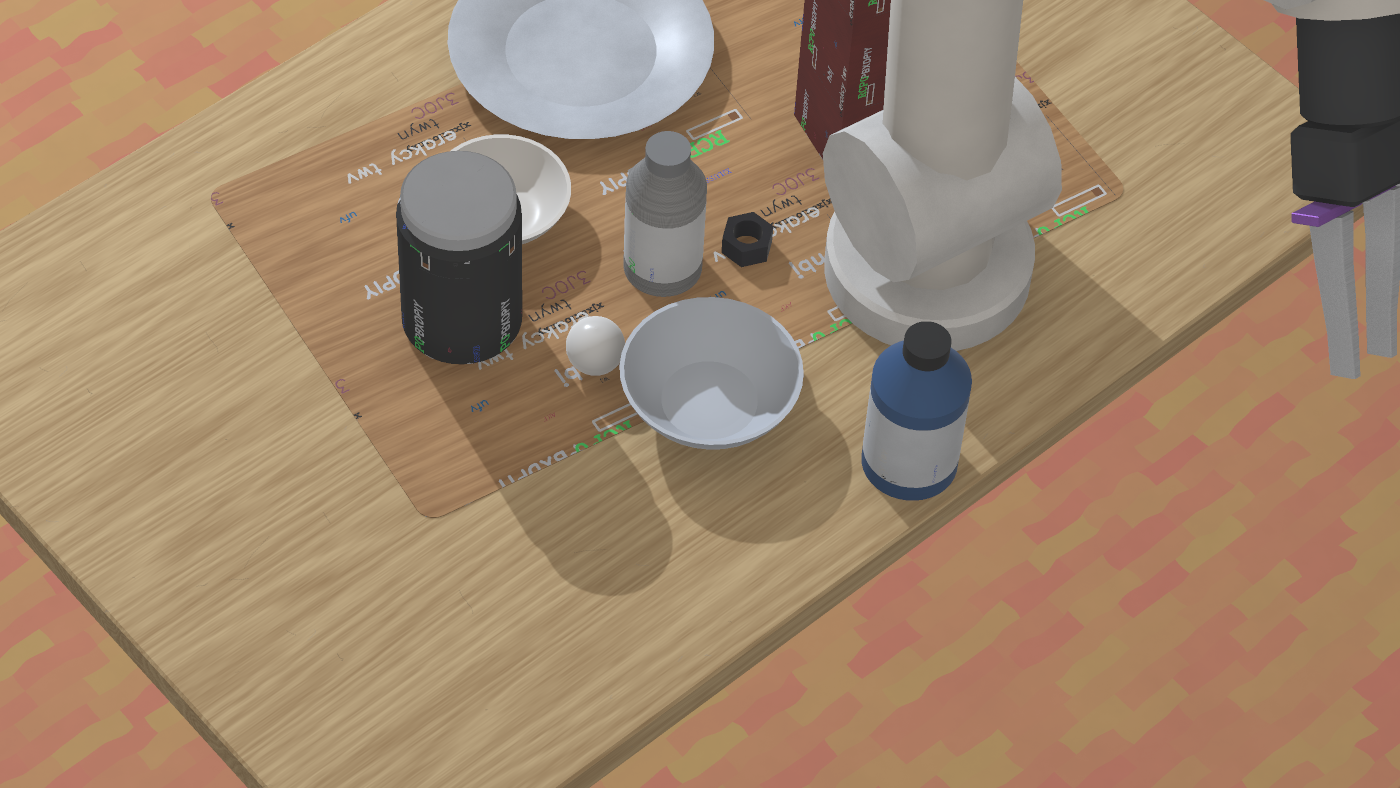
Next, the distance between the nut at (x=747, y=250) and the jar at (x=460, y=257). 0.23 meters
Please give distance of the ball at (x=595, y=345) from the plate at (x=581, y=61). 0.28 meters
Give me the depth of the ball at (x=595, y=345). 2.26 meters
How far is the jar at (x=460, y=257) from where the picture was taken? 2.20 meters
Checking: how far is point (x=905, y=347) from point (x=985, y=207)? 0.13 meters
Please tell me the depth of point (x=939, y=367) as seen from the camera. 2.16 meters
